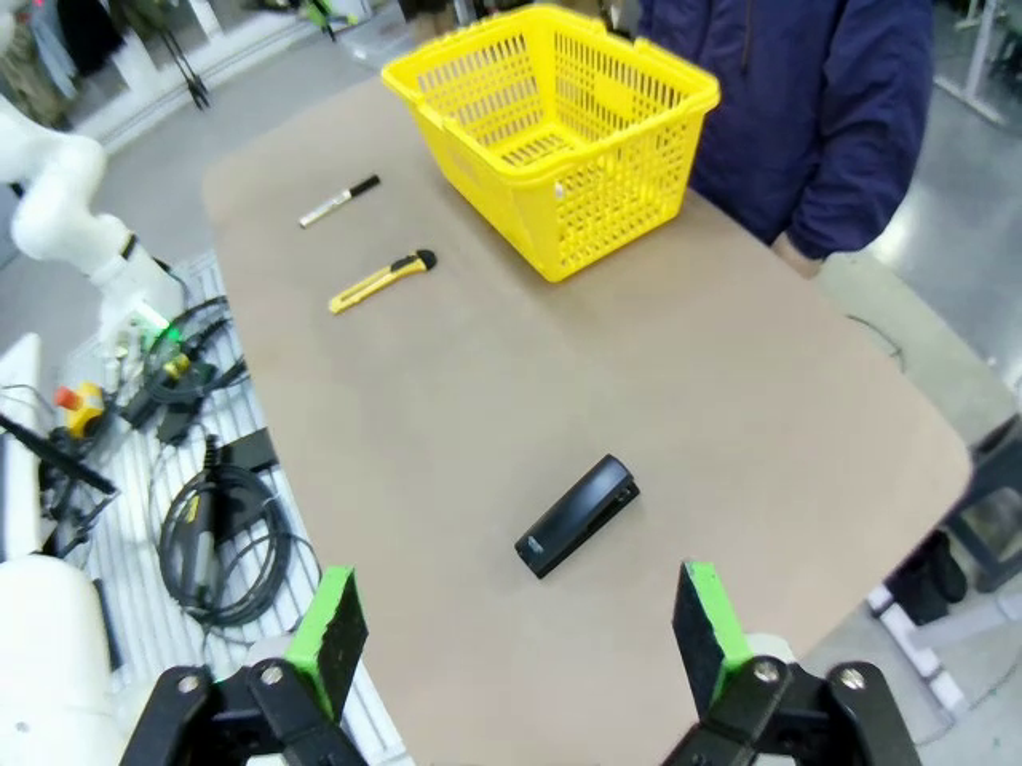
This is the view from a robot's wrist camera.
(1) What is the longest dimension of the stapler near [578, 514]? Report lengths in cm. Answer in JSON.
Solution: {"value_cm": 11.3}
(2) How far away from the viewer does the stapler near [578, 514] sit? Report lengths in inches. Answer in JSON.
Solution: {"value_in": 18.1}
